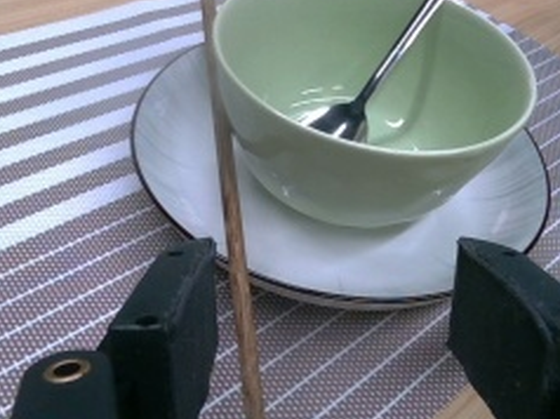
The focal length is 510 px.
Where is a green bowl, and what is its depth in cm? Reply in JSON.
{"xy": [311, 24], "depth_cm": 22.8}
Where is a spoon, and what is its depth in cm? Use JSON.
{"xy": [337, 118], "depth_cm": 21.8}
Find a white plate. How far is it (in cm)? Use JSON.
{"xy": [335, 267], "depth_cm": 20.6}
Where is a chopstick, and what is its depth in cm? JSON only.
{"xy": [224, 140], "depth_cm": 19.9}
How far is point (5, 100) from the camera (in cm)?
25.7
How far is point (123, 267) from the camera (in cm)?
20.3
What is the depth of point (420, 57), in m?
0.237
